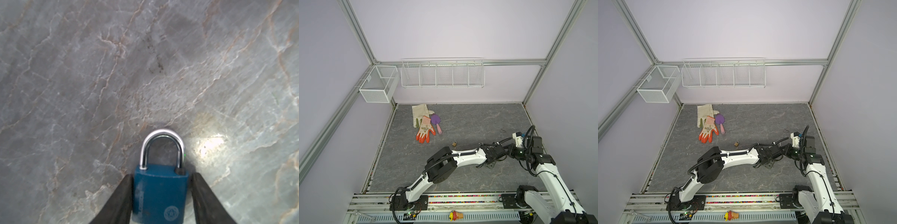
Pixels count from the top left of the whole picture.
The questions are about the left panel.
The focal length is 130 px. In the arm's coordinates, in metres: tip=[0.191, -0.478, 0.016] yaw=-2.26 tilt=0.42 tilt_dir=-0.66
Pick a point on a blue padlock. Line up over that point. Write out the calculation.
Blue padlock: pixel (160, 195)
Spot straight below the gripper: (159, 183)
Gap right in the picture ≈ 0.001 m
Gap up in the picture ≈ -0.001 m
Picture right, in the arm's axes = (cos(yaw), sin(yaw)) = (cos(-2.26), sin(-2.26)) = (-0.636, -0.772)
Picture up, in the arm's axes = (-sin(yaw), cos(yaw)) = (0.772, -0.636)
Move = gap right × picture right + gap up × picture up = 0.001 × (-0.636, -0.772) + (-0.001) × (0.772, -0.636) = (-0.001, 0.000) m
New position = tip + move = (0.191, -0.478) + (-0.001, 0.000) = (0.190, -0.478) m
Distance to move = √((-0.001)² + 0.000²) = 0.001 m
Lined up before moving (within 0.02 m)? 0.001 < 0.02, so yes
